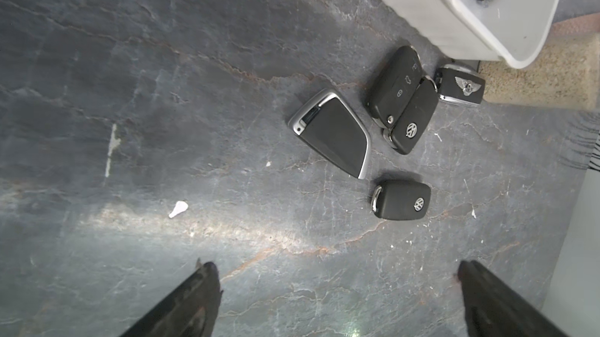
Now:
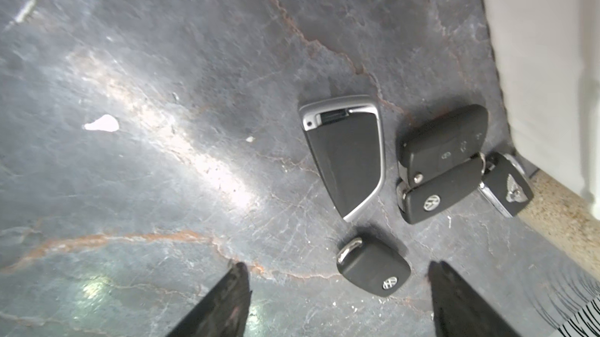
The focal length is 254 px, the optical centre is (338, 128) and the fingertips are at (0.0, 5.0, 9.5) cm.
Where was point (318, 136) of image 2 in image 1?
[308, 133]
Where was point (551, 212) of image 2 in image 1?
[502, 83]
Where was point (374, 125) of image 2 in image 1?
[340, 104]
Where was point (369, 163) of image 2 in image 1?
[353, 130]
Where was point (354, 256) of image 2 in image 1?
[381, 200]
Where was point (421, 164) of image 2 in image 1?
[386, 109]
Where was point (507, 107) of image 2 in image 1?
[424, 35]
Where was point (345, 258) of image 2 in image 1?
[376, 206]
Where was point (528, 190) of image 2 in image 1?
[478, 79]
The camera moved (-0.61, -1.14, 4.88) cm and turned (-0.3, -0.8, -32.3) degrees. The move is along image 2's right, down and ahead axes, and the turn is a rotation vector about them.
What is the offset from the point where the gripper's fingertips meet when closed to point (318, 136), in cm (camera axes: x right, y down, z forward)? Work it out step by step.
In image 1: (308, 133)
Lens distortion: small
Corrected for the turn = (308, 133) rotated by (0.3, 0.8, 32.3) degrees = (314, 116)
Disparity in y = 116 - 136 = -20 px
Pixels from centre = 116 - 128 = -12 px
Depth = (focal length · move down - pixels from centre · move ahead) / disparity = (254 · (-1.14) - (-12) · 4.88) / (-20) = (-289.56 - (-58.56)) / (-20) = -231 / (-20) = 11.6 cm
Right of the camera = (x - centre x) · depth / focal length = (318 - 338) · 11.6 / 254 = -0.9 cm
Down from the camera = (y - centre y) · depth / focal length = (136 - 128) · 11.6 / 254 = 0.4 cm
From the fingertips = (right, down, depth) - fingertips = (-0.9, 0.4, 11.6) - (0.0, 5.0, 9.5) = (-0.9, -4.6, 2.1) cm
Would closing now pinch that exact spot? no
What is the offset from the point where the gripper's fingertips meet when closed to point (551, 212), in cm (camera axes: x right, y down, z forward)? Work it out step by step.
In image 1: (502, 83)
Lens distortion: small
Corrected for the turn = (502, 83) rotated by (0.3, 0.8, 32.3) degrees = (506, 178)
Disparity in x = 506 - 551 = -45 px
Pixels from centre = 506 - 338 = 168 px
Depth = (focal length · move right - pixels from centre · move ahead) / disparity = (254 · (-0.61) - 168 · 4.88) / (-45) = (-154.94 - 819.84) / (-45) = -974.78 / (-45) = 21.7 cm
Right of the camera ≈ 18.3 cm
Down from the camera ≈ 6.7 cm
From the fingertips = (right, down, depth) - fingertips = (18.3, 6.7, 21.7) - (0.0, 5.0, 9.5) = (18.3, 1.7, 12.2) cm
Would closing now pinch that exact spot? no
